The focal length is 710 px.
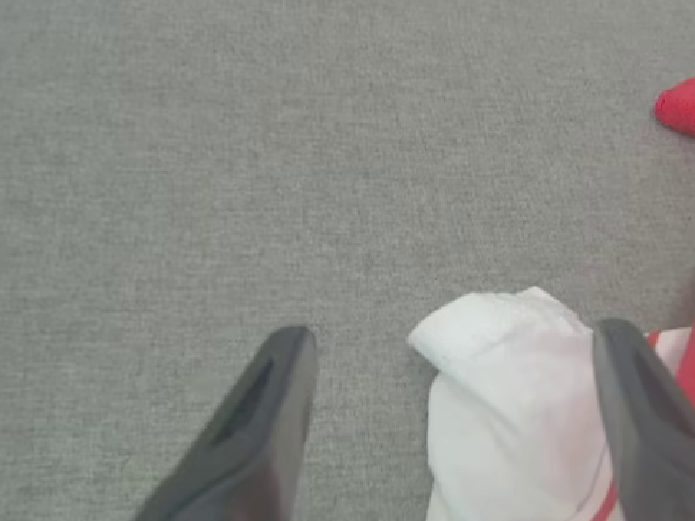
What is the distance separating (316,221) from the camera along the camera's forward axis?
25.0 cm

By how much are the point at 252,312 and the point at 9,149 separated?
0.104 meters

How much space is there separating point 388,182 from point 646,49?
0.163 m

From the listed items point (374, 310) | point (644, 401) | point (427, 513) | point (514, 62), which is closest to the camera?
point (644, 401)

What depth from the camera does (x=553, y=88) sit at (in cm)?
30.1

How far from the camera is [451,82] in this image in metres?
0.298

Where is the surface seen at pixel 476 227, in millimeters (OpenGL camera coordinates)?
(46, 12, -252)

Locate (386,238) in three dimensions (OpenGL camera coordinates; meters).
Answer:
(0.014, 0.008, -0.248)

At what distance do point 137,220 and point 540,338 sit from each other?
0.449 ft

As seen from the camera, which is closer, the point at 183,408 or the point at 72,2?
the point at 183,408

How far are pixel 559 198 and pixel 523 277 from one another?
4.2 cm

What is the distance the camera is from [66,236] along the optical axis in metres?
0.243

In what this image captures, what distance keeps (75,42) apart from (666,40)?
265 millimetres

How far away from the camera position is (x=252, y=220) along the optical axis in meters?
0.249

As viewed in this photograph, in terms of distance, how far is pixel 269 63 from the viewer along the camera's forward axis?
11.67 inches

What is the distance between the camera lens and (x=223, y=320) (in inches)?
8.93

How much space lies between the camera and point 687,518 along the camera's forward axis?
0.067 m

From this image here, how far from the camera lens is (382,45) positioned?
311mm

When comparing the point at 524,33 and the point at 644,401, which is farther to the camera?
the point at 524,33

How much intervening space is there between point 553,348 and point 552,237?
65mm

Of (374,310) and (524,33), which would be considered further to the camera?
(524,33)

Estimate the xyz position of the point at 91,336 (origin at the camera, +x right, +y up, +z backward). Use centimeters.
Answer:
(-7.4, -2.3, -22.3)

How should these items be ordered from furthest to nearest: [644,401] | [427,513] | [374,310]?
[374,310], [427,513], [644,401]
